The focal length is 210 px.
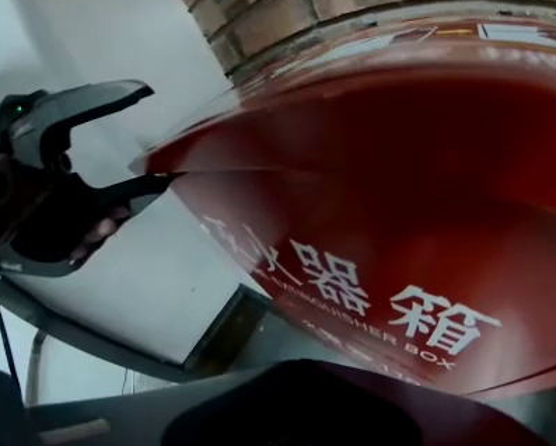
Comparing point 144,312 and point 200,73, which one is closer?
point 200,73

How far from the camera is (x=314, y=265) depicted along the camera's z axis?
124 mm

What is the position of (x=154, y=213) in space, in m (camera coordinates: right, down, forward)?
(-0.266, -0.025, 0.436)

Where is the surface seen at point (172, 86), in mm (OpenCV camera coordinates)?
(-153, -200, 277)

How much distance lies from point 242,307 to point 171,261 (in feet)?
0.883

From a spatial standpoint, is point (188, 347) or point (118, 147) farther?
point (188, 347)

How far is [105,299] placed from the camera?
1.238ft

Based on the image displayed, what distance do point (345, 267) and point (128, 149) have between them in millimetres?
328

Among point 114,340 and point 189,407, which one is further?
point 114,340

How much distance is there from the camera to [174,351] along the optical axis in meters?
0.496

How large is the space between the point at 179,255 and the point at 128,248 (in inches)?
4.75

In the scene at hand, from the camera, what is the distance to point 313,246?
0.115 meters

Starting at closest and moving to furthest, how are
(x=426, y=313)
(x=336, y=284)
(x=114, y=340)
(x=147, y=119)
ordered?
(x=426, y=313)
(x=336, y=284)
(x=147, y=119)
(x=114, y=340)

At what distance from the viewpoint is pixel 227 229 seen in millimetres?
185

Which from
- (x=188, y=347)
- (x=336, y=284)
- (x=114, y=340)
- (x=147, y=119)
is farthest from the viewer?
(x=188, y=347)

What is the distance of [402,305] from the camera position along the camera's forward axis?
0.103m

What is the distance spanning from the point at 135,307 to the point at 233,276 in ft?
0.905

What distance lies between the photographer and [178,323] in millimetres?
502

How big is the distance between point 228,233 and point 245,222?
0.049 metres

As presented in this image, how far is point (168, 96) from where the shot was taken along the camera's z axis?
278 mm

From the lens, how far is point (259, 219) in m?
0.137

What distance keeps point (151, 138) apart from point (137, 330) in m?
0.428

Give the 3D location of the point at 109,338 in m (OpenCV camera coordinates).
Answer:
(-0.390, 0.243, 0.375)
